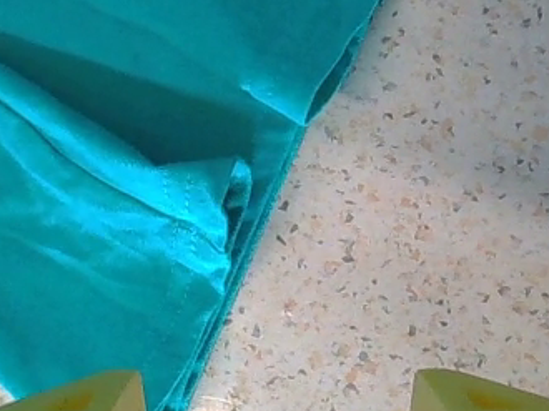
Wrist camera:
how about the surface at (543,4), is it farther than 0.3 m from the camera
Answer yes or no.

No.

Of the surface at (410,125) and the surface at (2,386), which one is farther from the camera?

The surface at (2,386).

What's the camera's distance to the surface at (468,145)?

0.176 m.

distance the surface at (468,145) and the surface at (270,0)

0.071 m.

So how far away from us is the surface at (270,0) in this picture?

0.190 m.

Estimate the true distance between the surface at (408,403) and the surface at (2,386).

0.134 m.

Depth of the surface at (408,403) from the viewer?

0.183 m.

